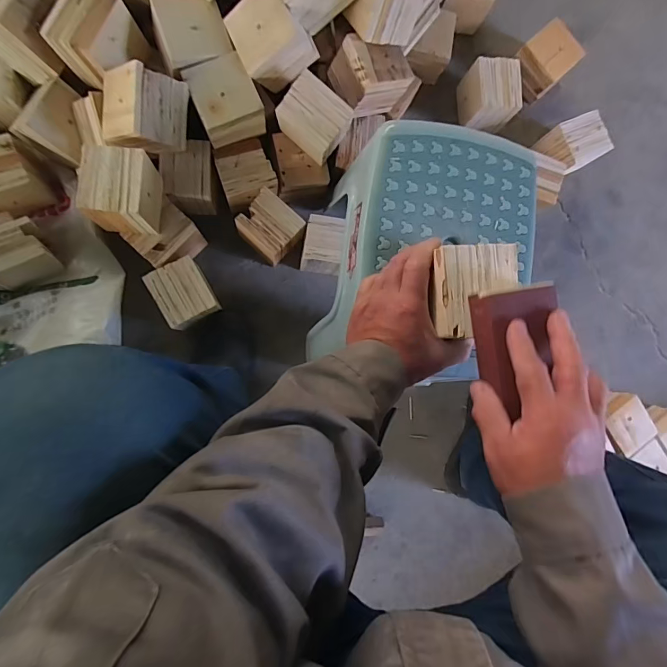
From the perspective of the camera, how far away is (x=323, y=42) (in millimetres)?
659

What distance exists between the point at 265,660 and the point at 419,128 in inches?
20.80

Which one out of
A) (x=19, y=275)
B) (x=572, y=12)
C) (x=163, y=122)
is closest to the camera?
(x=163, y=122)

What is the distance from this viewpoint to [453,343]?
42.1 cm

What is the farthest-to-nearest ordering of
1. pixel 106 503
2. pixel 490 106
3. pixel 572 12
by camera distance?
pixel 572 12
pixel 490 106
pixel 106 503

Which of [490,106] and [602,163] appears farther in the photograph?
[602,163]

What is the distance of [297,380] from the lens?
0.361m

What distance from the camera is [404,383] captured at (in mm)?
402

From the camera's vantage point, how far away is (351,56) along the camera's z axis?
2.067 feet

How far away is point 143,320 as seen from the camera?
2.239 ft

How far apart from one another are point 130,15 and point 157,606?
0.770m

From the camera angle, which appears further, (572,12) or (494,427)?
(572,12)

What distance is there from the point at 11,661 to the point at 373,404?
27.1 centimetres

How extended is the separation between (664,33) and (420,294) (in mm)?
1043

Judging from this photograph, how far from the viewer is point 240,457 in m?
0.265

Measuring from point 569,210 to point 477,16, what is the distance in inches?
16.93

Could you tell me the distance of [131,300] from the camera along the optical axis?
0.686m

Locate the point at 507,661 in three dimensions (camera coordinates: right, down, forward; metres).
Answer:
(0.104, 0.197, 0.245)

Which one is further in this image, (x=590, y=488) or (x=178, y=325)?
(x=178, y=325)

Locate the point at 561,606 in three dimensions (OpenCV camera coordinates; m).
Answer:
(0.158, 0.190, 0.283)

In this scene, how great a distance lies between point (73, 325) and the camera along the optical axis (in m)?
0.645

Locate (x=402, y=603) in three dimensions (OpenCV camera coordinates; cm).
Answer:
(13.0, 50.8, 76.8)

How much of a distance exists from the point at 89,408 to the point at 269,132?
600 mm
